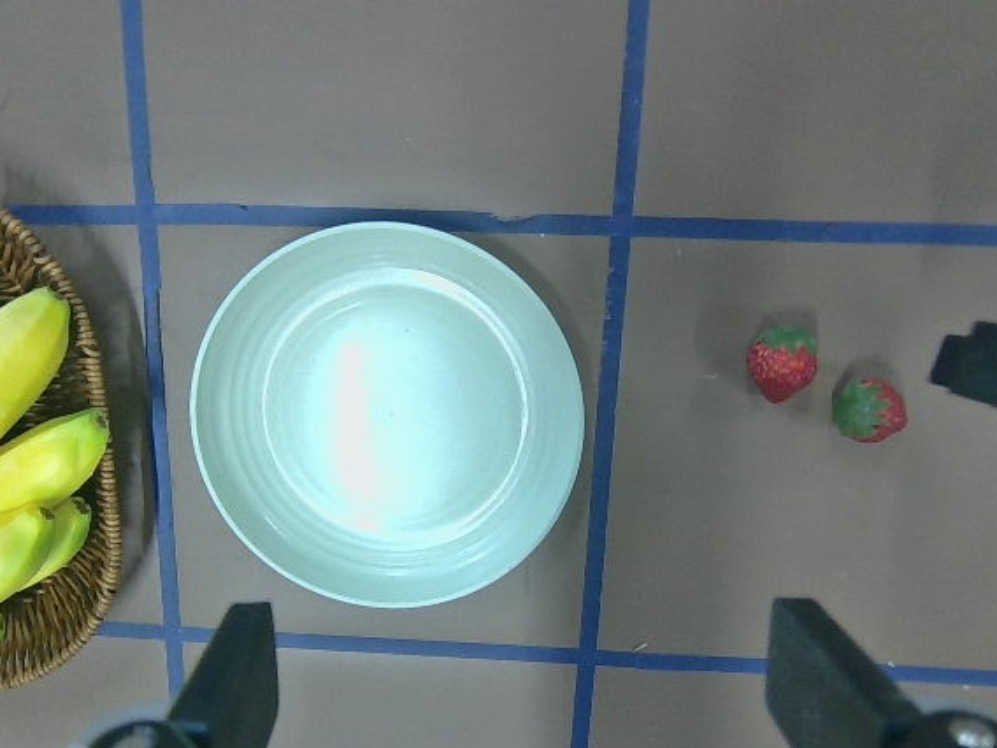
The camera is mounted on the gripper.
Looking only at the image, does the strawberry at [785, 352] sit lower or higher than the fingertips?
higher

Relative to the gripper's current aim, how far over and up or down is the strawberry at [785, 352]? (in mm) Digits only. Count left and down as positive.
-136, -22

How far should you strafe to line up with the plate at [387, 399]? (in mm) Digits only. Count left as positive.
+56

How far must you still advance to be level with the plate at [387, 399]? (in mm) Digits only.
268

